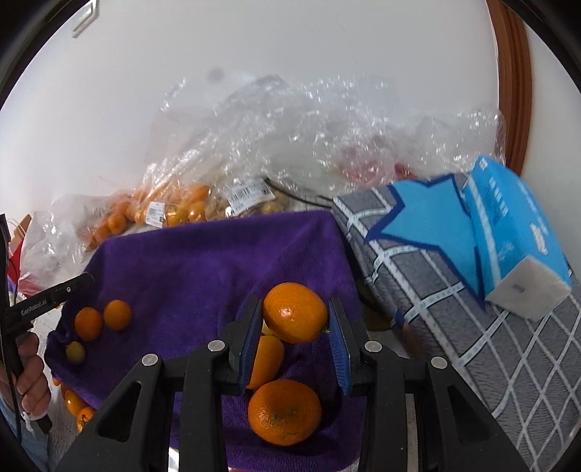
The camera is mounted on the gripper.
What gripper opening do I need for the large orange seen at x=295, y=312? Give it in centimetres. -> 3.4 cm.
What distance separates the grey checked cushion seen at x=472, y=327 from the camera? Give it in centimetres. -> 10.0 cm.
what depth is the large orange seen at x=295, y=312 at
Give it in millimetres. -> 104 mm.
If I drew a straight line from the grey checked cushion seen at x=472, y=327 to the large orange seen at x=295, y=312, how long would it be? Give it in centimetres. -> 11.2 cm.
